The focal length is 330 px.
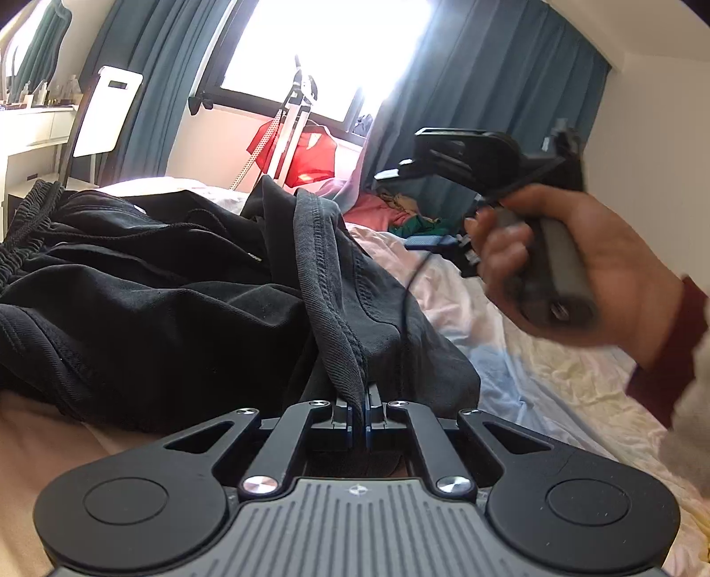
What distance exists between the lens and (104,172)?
129.6 cm

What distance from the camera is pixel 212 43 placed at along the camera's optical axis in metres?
1.234

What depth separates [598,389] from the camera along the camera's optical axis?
2.008 feet

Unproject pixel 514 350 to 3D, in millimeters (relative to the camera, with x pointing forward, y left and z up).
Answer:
(549, -284, -75)

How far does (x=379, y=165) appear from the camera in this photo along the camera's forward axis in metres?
1.503

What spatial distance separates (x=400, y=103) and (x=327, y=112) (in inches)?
18.72

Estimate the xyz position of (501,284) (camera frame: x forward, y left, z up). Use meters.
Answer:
(0.185, -0.086, 0.014)

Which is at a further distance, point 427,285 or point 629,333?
point 427,285

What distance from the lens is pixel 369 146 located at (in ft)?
4.687

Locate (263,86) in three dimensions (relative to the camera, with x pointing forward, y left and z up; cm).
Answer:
(152.6, 53.2, 126.6)

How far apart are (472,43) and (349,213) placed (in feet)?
4.161

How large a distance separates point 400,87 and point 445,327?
1419 millimetres

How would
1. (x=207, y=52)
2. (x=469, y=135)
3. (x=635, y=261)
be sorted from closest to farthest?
1. (x=635, y=261)
2. (x=469, y=135)
3. (x=207, y=52)

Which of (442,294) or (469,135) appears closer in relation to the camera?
(469,135)

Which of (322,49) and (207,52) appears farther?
(322,49)

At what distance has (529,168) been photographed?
211 millimetres

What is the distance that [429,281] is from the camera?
65.7cm

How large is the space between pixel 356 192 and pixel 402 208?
0.300 m

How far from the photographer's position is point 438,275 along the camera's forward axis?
0.692 metres

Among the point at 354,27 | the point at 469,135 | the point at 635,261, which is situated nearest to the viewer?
the point at 635,261

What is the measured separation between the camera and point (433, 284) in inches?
25.85

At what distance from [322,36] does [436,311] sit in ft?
6.017

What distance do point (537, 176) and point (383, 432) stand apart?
198mm
